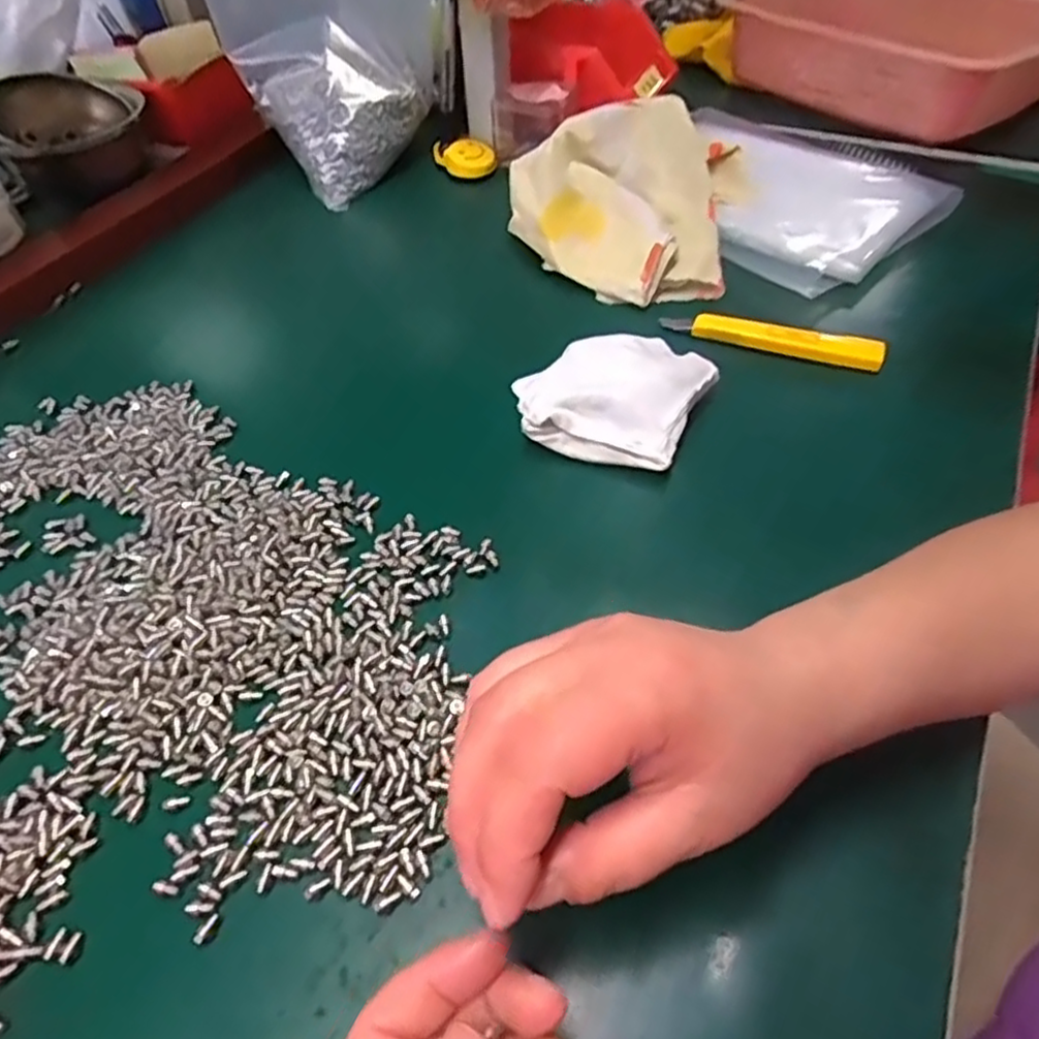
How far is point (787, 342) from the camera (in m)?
0.46
